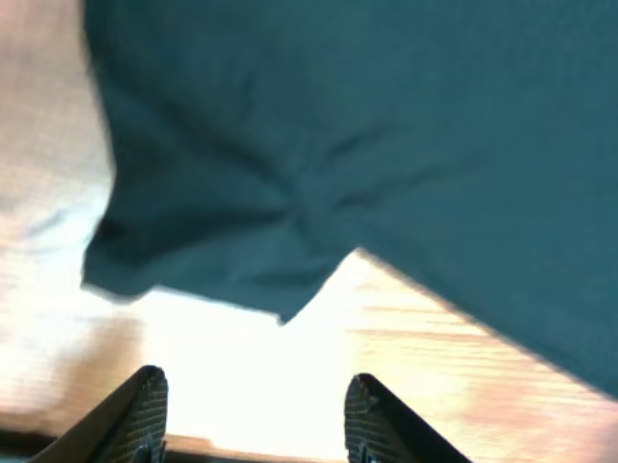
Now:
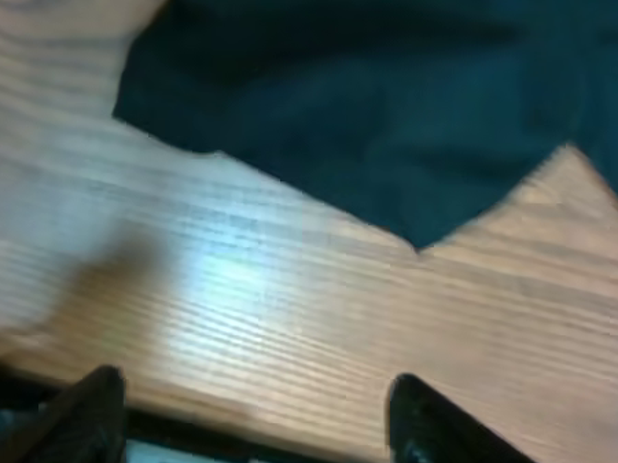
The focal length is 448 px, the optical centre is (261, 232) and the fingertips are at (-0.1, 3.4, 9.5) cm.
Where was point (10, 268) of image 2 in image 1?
[32, 373]
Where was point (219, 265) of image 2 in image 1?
[166, 349]
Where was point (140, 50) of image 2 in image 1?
[92, 250]
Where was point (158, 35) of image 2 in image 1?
[100, 241]
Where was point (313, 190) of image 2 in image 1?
[211, 295]
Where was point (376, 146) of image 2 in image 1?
[232, 275]
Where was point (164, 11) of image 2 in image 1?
[100, 231]
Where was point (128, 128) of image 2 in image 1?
[93, 290]
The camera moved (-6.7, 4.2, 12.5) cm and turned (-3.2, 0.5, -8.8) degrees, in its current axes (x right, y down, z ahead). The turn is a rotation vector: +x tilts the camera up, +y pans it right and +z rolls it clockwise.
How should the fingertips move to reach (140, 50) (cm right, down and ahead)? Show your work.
Match in image 1: (92, 250)
Lens distortion: small
Without the rotation = (92, 250) rotated by (3.2, -0.5, 8.8) degrees = (89, 199)
Shift in y = 199 − 50 = 149 px
Pixels from centre = 199 − 232 = -33 px
Depth = (focal length × move down − pixels from centre × move ahead) ÷ shift = (448 × 4.2 − (-33) × 12.5) ÷ 149 = (1881.6 − (-412.5)) ÷ 149 = 2294.1 ÷ 149 = 15.4 cm
Right of the camera = (x − centre x) × depth ÷ focal length = (140 − 261) × 15.4 ÷ 448 = -4.2 cm
Down from the camera = (y − centre y) × depth ÷ focal length = (50 − 232) × 15.4 ÷ 448 = -6.3 cm
From the fingertips = (right, down, depth) − fingertips = (-4.2, -6.3, 15.4) − (-0.1, 3.4, 9.5) = (-4.1, -9.7, 5.9) cm
Between the fingers? no
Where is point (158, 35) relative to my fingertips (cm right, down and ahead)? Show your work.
Match in image 1: (100, 241)
Lens distortion: small
Without the rotation = (100, 241) rotated by (3.2, -0.5, 8.8) degrees = (98, 191)
Shift in y = 191 − 35 = 156 px
Pixels from centre = 191 − 232 = -41 px
Depth = (focal length × move down − pixels from centre × move ahead) ÷ shift = (448 × 4.2 − (-41) × 12.5) ÷ 156 = (1881.6 − (-512.5)) ÷ 156 = 2394.1 ÷ 156 = 15.3 cm
Right of the camera = (x − centre x) × depth ÷ focal length = (158 − 261) × 15.3 ÷ 448 = -3.5 cm
Down from the camera = (y − centre y) × depth ÷ focal length = (35 − 232) × 15.3 ÷ 448 = -6.7 cm
From the fingertips = (right, down, depth) − fingertips = (-3.5, -6.7, 15.3) − (-0.1, 3.4, 9.5) = (-3.4, -10.1, 5.8) cm
Between the fingers? no
